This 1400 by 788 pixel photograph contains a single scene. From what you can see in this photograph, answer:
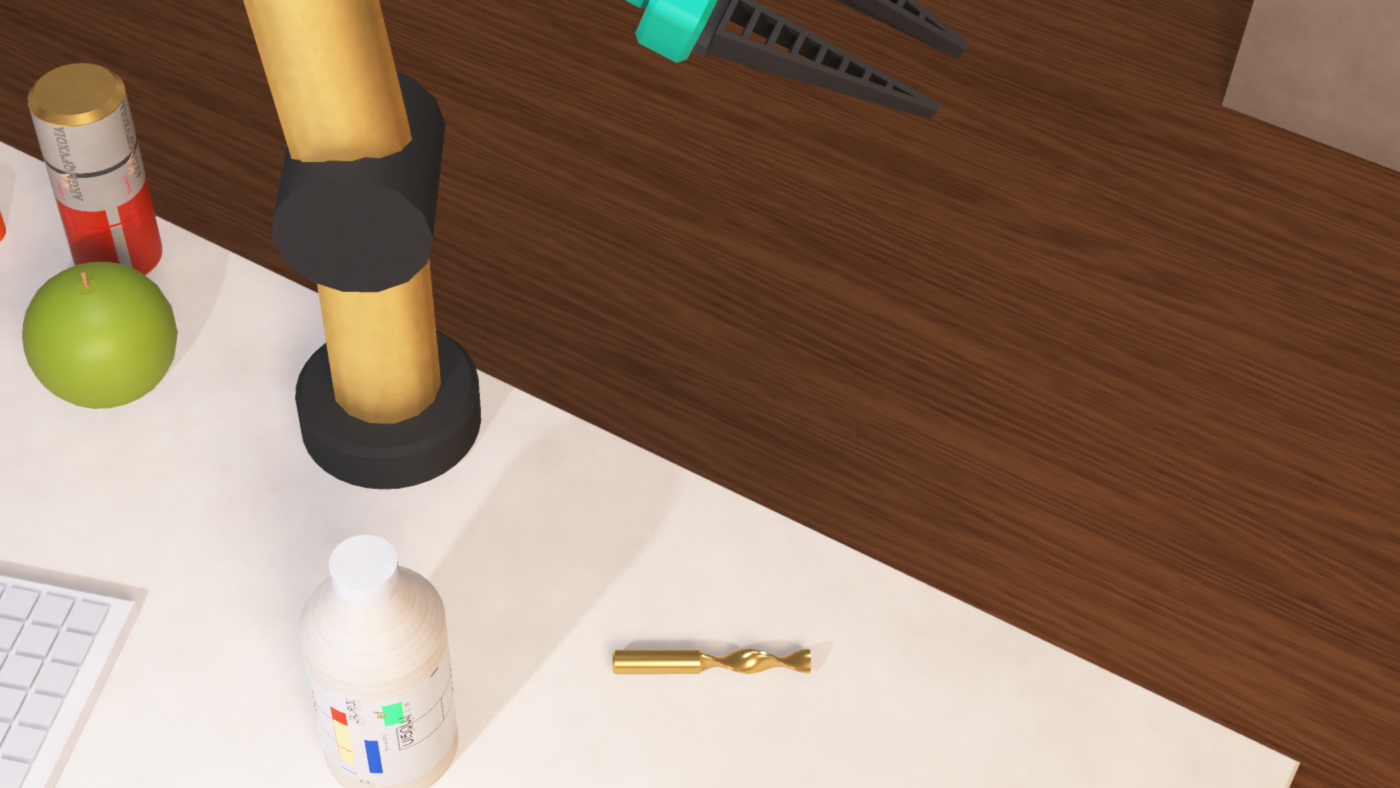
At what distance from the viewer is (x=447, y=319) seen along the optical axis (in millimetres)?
2305

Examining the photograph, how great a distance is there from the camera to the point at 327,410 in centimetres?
107.7

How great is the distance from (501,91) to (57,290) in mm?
1546

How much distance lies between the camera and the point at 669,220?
2429mm

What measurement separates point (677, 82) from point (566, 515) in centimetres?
160.0

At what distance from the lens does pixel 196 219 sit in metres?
2.40

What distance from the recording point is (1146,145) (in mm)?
2555

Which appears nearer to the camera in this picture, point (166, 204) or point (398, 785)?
point (398, 785)

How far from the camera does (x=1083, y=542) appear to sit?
2.12m

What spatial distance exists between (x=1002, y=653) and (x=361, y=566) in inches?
13.95

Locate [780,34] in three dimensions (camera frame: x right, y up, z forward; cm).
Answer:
(3.8, 17.0, 92.4)

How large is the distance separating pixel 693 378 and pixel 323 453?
3.937ft

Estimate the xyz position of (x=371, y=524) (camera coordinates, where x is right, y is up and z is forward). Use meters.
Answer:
(-0.179, -0.071, 1.070)

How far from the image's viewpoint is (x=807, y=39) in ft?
3.00

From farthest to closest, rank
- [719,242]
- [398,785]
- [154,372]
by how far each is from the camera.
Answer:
[719,242] → [154,372] → [398,785]

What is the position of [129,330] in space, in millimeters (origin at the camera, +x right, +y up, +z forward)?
(-312, 35, 1070)

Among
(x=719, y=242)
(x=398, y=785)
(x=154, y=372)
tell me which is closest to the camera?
(x=398, y=785)

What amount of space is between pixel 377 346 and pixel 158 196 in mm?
1502

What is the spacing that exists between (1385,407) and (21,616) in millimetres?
1705

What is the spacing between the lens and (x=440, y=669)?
910mm

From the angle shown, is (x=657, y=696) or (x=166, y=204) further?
(x=166, y=204)

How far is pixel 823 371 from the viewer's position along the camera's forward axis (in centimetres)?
227.2
